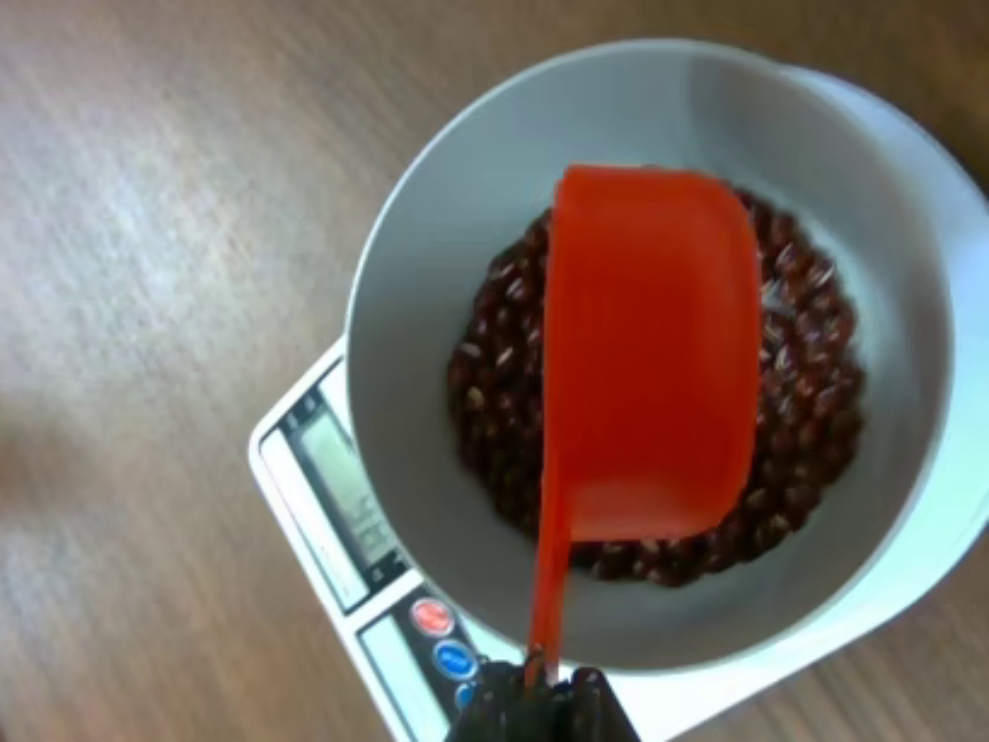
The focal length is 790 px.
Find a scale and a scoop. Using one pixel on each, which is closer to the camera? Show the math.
Scale: at (414, 646), depth ≈ 24.4 cm
Scoop: at (651, 327), depth ≈ 11.3 cm
Comparison: 11.3 < 24.4
Closer: scoop
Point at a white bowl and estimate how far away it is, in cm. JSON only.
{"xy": [646, 102], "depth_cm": 16.3}
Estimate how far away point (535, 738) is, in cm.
7.5
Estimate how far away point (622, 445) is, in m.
0.11
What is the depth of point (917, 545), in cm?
17.3
